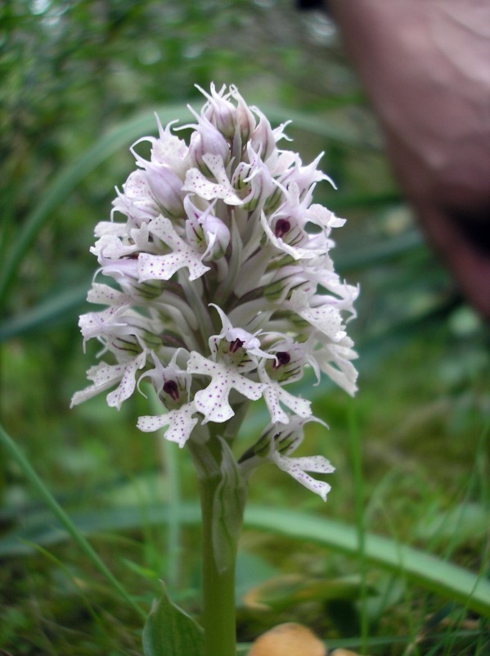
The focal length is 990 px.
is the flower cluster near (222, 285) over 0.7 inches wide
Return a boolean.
true
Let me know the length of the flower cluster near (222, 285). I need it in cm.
close to 5.1 centimetres
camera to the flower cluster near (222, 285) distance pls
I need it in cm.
It's about 13.5 centimetres away.
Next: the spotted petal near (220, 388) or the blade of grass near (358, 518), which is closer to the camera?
Closer: the spotted petal
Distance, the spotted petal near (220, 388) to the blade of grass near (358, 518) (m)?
About 0.036 metres apart.
